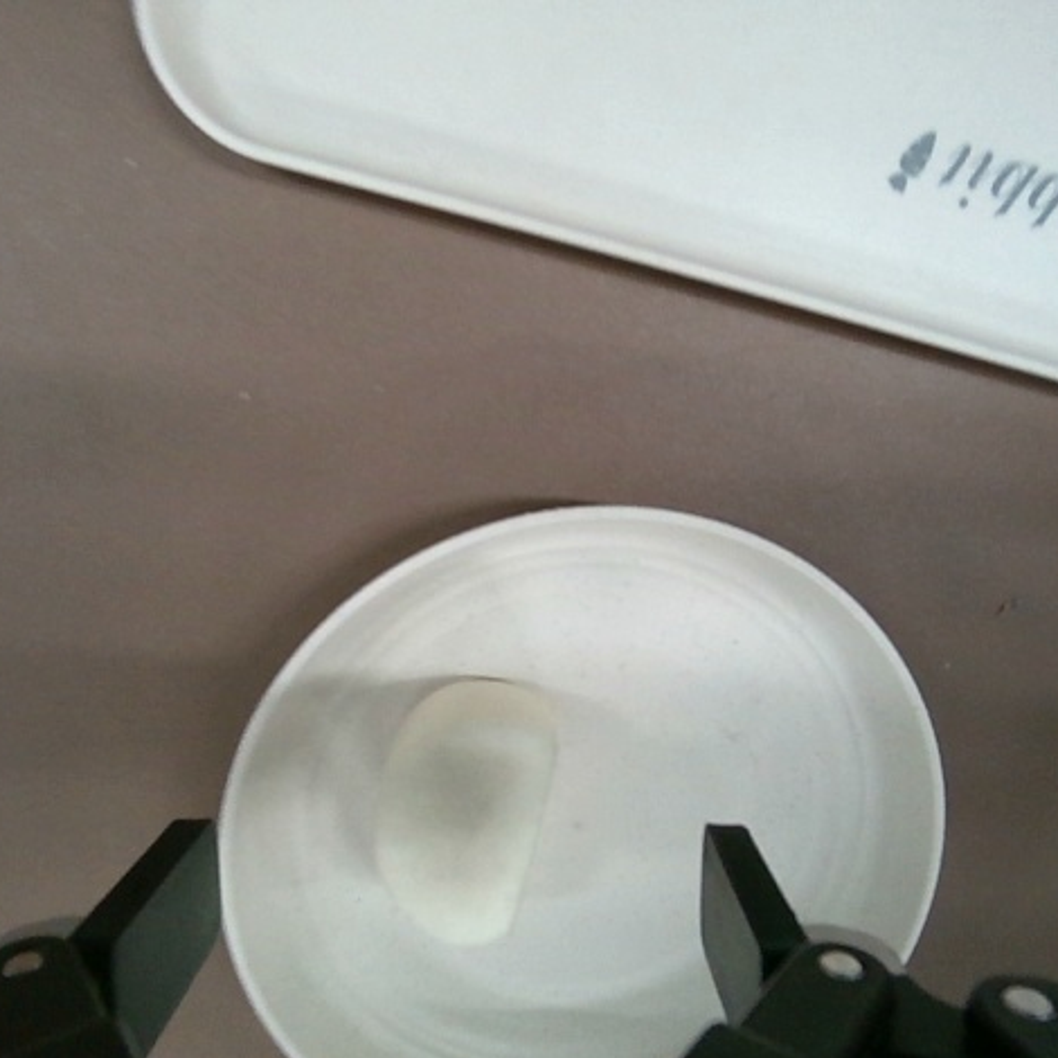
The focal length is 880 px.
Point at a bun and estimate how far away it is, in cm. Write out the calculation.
Pixel: (469, 809)
Edges: (427, 931), (492, 680)
Span in the image = √((492 - 427)² + (931 - 680)²) = 259 px
Actual span ≈ 7.3 cm
Depth = focal length × actual span / span in the image = 880 × 7.3 / 259 = 24.8 cm
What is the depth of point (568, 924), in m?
0.259
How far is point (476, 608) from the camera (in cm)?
23.6
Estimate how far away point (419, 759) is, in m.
0.238
